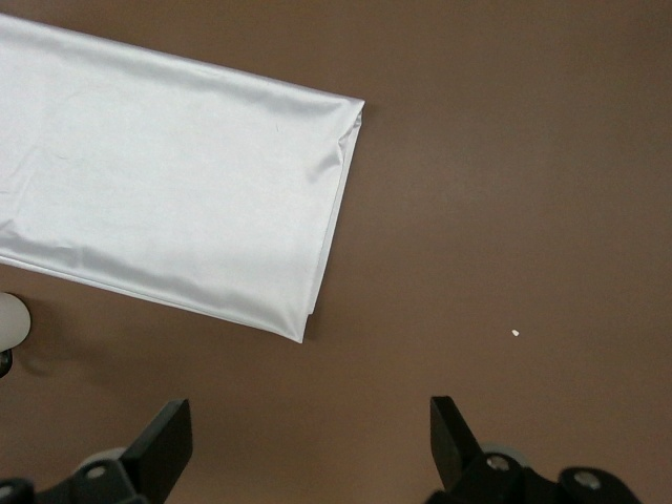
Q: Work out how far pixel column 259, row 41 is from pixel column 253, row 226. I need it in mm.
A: distance from pixel column 259, row 41 to pixel column 253, row 226 is roughly 259 millimeters
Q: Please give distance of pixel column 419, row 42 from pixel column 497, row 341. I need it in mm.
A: The distance separating pixel column 419, row 42 and pixel column 497, row 341 is roughly 436 millimeters.
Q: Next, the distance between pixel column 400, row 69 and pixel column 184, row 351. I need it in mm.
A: The straight-line distance between pixel column 400, row 69 and pixel column 184, row 351 is 514 millimeters.
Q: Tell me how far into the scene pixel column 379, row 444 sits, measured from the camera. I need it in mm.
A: The depth at pixel column 379, row 444 is 608 millimeters.
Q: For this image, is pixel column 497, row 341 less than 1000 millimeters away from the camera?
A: Yes
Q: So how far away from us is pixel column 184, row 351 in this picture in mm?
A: Pixel column 184, row 351 is at a depth of 609 millimeters.
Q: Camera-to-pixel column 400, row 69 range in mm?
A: Looking through the camera, pixel column 400, row 69 is about 560 millimeters away.
